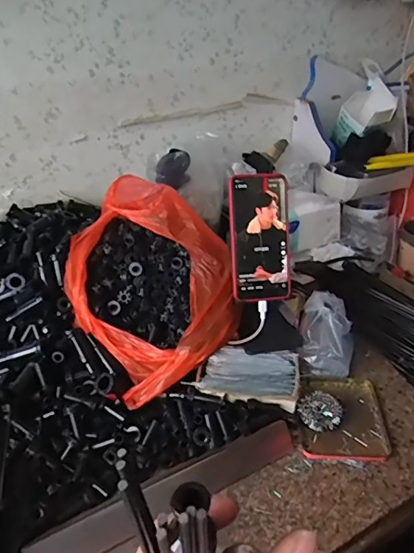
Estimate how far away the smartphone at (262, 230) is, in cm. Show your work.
Edge pixels: (256, 173), (261, 300)
True span across the line of sight ~ 16.6 cm
Apparent span = sqrt((261 - 256)**2 + (300 - 173)**2) = 127 px
Focal length ~ 450 px
Depth = focal length * true span / apparent span = 450 * 16.6 / 127 = 58.8 cm
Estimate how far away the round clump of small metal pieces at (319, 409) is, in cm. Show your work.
Edge pixels: (295, 411), (343, 411)
True span across the line of sight ~ 5.9 cm
Apparent span = 343 - 295 = 48 px
Depth = focal length * true span / apparent span = 450 * 5.9 / 48 = 55.3 cm
